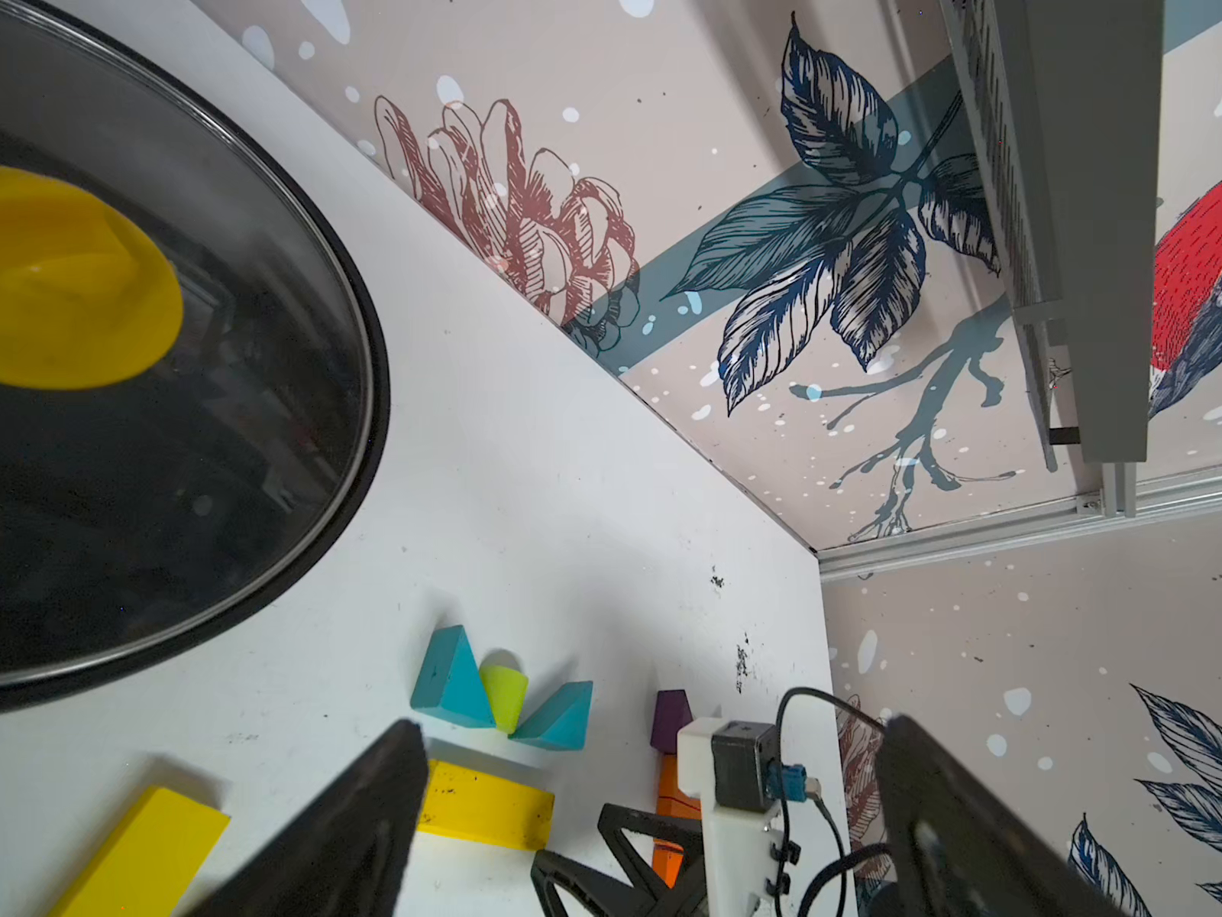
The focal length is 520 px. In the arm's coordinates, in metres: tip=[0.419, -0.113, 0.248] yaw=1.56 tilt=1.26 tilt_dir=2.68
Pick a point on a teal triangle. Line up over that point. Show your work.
Teal triangle: pixel (451, 698)
Spot straight below the gripper: (195, 770)
Error right in the picture ≈ 0.092 m
Error up in the picture ≈ 0.032 m
Picture right, in the arm's axes = (cos(yaw), sin(yaw)) = (cos(1.56), sin(1.56)) = (0.011, 1.000)
Picture up, in the arm's axes = (-sin(yaw), cos(yaw)) = (-1.000, 0.011)
Move = error right · picture right + error up · picture up = 0.092 · (0.011, 1.000) + 0.032 · (-1.000, 0.011) = (-0.031, 0.092) m
New position = tip + move = (0.419, -0.113) + (-0.031, 0.092) = (0.388, -0.021) m
Length of the move = √((-0.031)² + 0.092²) = 0.097 m
Lined up already (within 0.02 m)? 0.097 ≥ 0.02, so no
